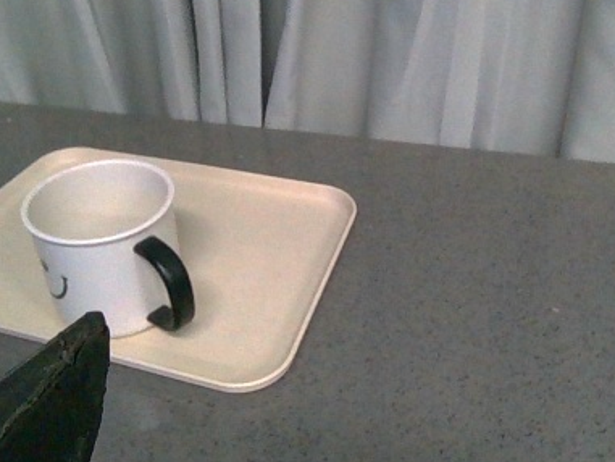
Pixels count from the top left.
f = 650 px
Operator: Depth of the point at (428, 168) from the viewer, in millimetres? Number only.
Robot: 602
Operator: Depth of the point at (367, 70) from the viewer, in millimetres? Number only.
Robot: 617
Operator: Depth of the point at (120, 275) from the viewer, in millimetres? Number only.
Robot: 400
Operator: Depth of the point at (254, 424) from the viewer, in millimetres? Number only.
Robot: 376
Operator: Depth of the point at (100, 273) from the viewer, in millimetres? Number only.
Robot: 395
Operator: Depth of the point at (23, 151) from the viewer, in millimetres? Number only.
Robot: 650
